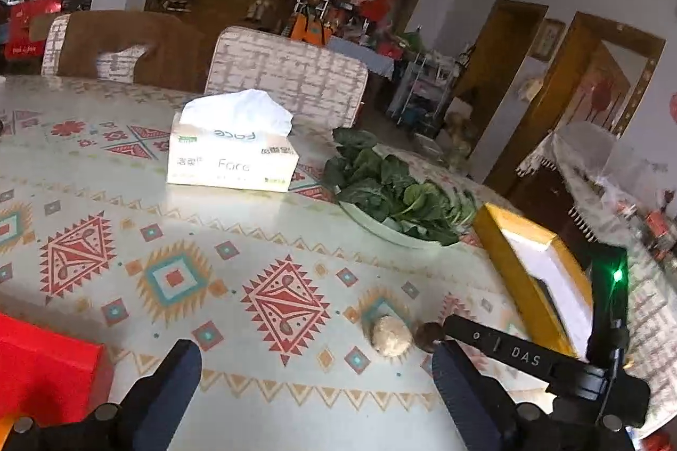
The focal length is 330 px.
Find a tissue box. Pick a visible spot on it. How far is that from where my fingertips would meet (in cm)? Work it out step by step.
Where the fingertips would meet: pixel (316, 338), depth ≈ 13.1 cm
Tissue box: pixel (204, 157), depth ≈ 30.6 cm
Forward = object depth - fingertip depth = 30.6 - 13.1 = 17.5 cm
Right of the fingertips ≈ -11.3 cm
Down from the fingertips ≈ -13.1 cm
Straight-line distance = √(forward² + right² + down²) = √(17.5² + (-11.3)² + (-13.1)²) = 24.6 cm
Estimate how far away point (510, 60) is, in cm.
248.1
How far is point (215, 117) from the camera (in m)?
0.320
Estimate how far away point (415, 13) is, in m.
3.535
